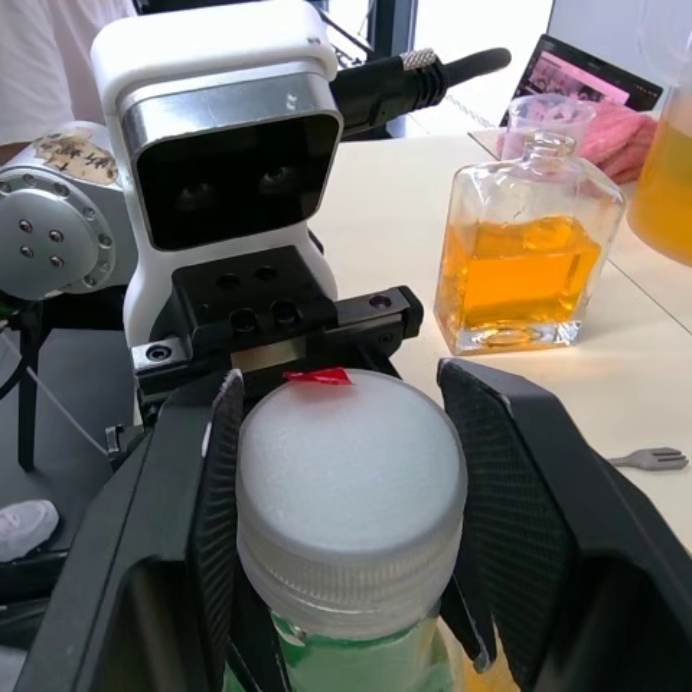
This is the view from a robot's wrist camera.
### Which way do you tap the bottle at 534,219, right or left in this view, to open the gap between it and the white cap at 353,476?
right

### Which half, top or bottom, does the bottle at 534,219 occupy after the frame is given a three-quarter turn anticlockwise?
bottom

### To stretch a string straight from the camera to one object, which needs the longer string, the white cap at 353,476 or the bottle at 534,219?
the bottle

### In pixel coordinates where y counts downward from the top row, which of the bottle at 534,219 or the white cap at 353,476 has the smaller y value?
the bottle

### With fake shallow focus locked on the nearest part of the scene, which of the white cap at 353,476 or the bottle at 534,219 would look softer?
the bottle

